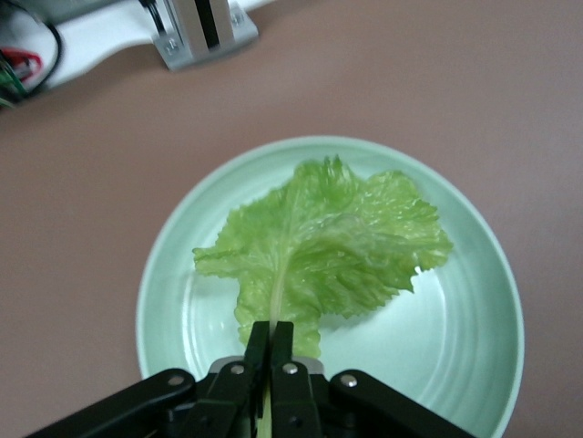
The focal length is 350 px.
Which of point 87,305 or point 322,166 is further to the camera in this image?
point 87,305

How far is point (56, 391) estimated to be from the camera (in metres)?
0.193

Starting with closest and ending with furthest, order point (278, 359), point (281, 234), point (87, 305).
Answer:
point (278, 359) → point (281, 234) → point (87, 305)

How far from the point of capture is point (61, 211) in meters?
0.236

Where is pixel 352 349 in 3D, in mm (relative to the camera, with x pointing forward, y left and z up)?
(193, -32, -69)

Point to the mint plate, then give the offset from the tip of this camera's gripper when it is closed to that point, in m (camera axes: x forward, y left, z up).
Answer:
[455, 365], offset (0.022, -0.096, -0.014)

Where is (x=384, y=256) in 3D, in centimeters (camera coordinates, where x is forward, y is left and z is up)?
(17.0, -4.4, -1.6)

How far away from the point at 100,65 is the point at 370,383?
311 millimetres

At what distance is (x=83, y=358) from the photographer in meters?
0.200

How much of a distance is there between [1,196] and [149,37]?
0.173 m

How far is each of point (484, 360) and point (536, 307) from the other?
55 mm

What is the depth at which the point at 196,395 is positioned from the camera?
0.110 meters

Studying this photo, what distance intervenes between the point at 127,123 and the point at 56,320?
14.4cm

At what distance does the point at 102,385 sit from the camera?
19.4 centimetres

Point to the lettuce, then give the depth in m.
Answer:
(322, 251), 0.170 m

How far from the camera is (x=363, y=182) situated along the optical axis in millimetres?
183

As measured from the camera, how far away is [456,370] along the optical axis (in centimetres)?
18.5

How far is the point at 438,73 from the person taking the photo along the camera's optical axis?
10.89 inches

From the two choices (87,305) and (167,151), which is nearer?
(87,305)
